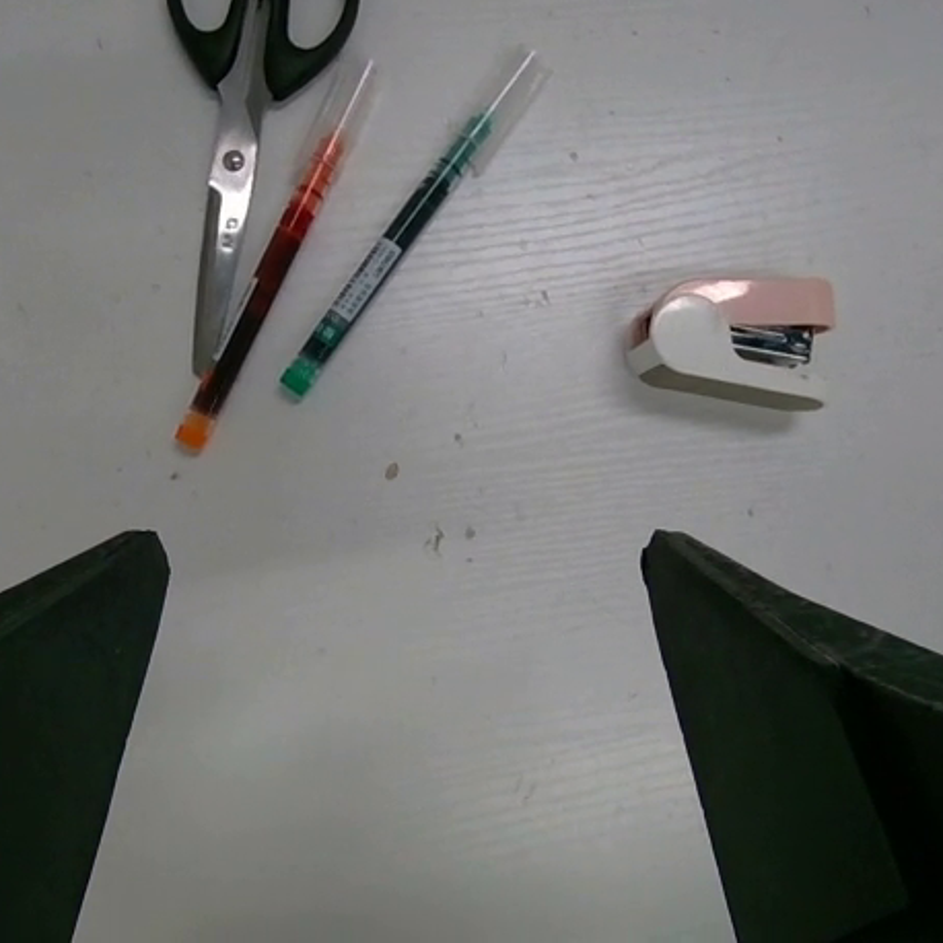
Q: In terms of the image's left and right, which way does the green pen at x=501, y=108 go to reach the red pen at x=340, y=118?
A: left
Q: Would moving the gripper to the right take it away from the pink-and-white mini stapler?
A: no
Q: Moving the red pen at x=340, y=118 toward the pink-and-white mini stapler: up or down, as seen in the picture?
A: down
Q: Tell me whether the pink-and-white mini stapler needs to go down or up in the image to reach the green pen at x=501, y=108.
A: up
